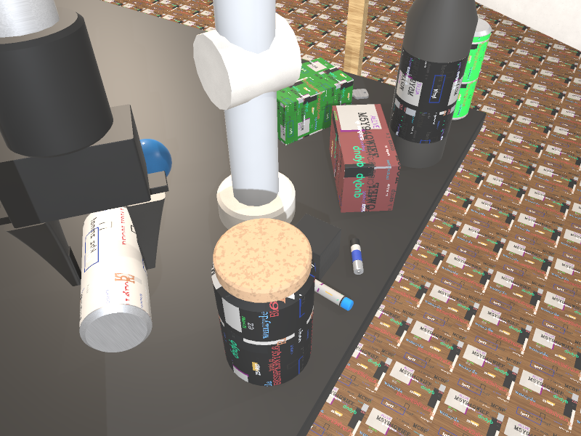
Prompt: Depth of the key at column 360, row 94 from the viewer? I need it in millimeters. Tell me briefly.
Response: Around 791 mm.

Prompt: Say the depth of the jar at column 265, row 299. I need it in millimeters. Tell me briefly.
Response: Somewhere near 367 mm.

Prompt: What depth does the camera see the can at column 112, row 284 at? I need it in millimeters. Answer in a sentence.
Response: It's about 396 mm away.

